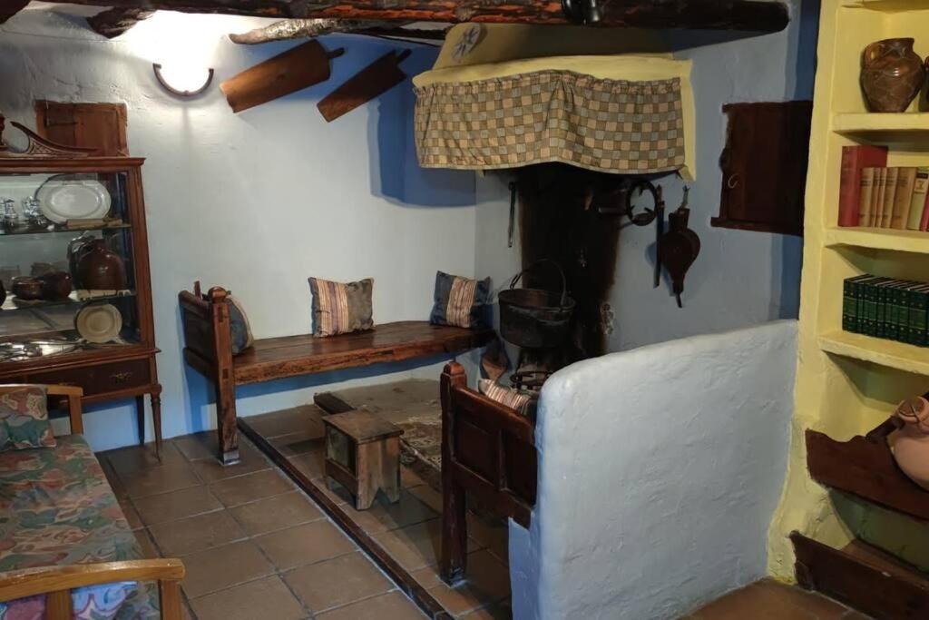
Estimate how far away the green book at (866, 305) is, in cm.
296.3
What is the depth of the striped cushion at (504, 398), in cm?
302.5
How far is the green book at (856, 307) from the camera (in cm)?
300.4
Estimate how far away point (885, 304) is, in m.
2.89
